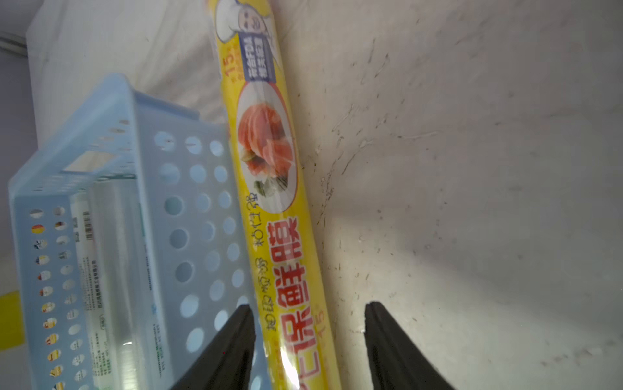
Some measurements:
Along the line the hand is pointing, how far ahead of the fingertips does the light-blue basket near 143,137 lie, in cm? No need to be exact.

Approximately 3 cm.

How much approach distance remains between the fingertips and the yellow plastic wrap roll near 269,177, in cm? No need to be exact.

4 cm more.

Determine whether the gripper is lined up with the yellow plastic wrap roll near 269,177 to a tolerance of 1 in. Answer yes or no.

no

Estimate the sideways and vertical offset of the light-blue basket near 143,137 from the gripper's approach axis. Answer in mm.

Shift 71 mm left and 65 mm up.

